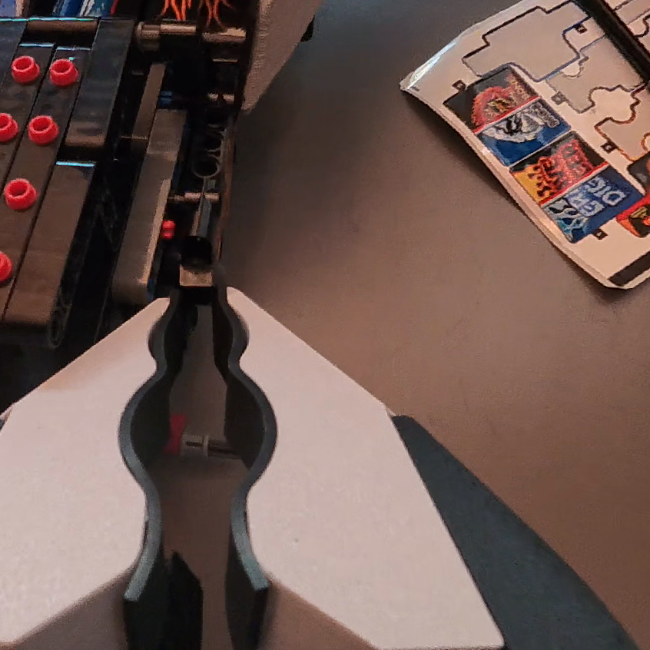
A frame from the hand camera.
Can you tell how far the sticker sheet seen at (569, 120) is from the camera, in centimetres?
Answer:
In camera coordinates, the sticker sheet seen at (569, 120) has a depth of 24.1 cm.
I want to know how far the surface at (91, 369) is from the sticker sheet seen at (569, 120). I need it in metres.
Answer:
Measured point to point, the surface at (91, 369) and the sticker sheet seen at (569, 120) are 0.201 m apart.
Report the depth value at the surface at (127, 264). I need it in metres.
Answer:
From where the picture was taken, the surface at (127, 264) is about 0.124 m away.
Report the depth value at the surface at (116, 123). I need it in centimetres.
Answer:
Along the camera's viewing axis, the surface at (116, 123) is 12.1 cm out.
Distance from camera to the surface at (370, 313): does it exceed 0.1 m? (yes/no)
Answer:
yes
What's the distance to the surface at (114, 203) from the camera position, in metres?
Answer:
From the viewpoint of this photo, the surface at (114, 203) is 0.128 m away.
